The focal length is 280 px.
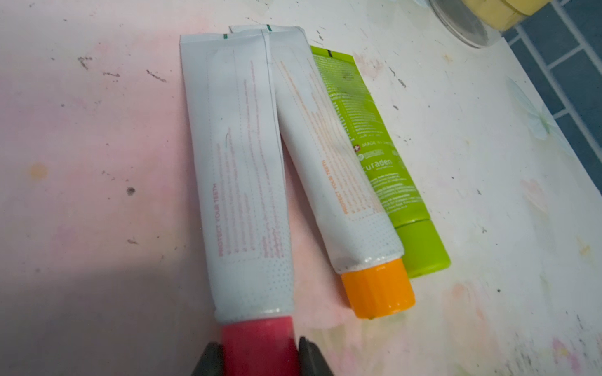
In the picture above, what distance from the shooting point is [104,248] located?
0.09 m

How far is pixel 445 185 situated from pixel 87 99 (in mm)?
228

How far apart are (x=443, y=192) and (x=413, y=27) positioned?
17.7 cm

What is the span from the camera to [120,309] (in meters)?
0.09

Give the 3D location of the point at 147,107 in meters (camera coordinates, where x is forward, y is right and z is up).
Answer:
(0.118, -0.071, 0.035)

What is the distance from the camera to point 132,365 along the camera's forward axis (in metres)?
0.09

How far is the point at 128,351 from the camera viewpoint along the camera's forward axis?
8.8 centimetres

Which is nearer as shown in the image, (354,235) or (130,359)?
(130,359)

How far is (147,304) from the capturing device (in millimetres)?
95

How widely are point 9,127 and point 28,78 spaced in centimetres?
2.2

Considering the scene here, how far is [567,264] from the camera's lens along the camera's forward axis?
26.9 cm

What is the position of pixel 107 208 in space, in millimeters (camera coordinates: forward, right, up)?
(98, -75, -7)

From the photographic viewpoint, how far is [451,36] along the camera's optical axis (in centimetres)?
33.8

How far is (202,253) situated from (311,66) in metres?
0.11

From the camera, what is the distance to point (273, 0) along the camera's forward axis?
0.20 meters

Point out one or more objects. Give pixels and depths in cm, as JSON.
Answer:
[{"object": "toothpaste tube", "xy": [241, 181], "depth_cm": 10.9}, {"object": "orange cap", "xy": [379, 289], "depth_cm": 12.3}, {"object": "green tube", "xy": [379, 164], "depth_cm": 15.9}, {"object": "red cap", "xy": [255, 356], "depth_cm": 8.4}]

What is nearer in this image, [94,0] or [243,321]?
[243,321]

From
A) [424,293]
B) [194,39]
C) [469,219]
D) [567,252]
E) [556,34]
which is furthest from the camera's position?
[556,34]
